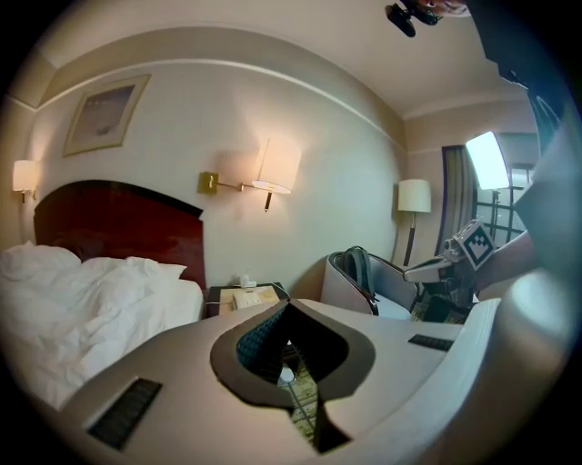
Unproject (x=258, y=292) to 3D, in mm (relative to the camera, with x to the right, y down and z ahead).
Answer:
(-185, 423, 863)

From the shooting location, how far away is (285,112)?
85.9 cm

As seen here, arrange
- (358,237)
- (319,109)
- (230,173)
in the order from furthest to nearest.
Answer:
(358,237) > (319,109) > (230,173)

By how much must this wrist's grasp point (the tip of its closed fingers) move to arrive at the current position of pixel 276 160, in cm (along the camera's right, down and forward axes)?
(-5.9, -42.1, 57.3)

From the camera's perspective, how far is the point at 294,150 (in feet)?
2.36

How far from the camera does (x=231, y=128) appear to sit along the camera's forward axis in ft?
2.45

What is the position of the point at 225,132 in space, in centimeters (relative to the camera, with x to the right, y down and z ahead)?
(-39.0, -63.2, 73.9)

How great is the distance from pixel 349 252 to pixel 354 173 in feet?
2.47

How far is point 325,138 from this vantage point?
1024mm

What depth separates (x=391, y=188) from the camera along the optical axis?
59.95 inches

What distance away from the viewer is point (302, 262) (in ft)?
3.67

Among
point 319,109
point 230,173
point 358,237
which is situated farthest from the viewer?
point 358,237

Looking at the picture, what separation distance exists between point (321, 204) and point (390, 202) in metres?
1.18

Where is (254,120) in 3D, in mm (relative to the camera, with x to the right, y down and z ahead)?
(-222, -754, 789)

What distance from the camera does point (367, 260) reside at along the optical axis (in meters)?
1.07

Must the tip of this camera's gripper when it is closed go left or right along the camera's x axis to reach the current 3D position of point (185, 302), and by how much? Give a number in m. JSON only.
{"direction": "left", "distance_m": 0.504}

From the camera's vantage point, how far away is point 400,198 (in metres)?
1.44

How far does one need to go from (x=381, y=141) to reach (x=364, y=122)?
1.183 feet

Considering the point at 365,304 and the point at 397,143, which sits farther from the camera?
the point at 397,143

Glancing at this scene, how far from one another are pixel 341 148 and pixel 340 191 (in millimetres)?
402

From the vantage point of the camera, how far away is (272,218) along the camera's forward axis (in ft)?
3.15

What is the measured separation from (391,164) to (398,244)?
1.19m

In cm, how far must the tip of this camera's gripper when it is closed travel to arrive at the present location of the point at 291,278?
105.4

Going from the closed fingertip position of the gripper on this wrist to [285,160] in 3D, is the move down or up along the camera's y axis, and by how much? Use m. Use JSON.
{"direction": "up", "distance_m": 0.431}

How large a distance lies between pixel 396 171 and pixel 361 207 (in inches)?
39.72

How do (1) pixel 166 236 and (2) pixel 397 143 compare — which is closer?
(1) pixel 166 236
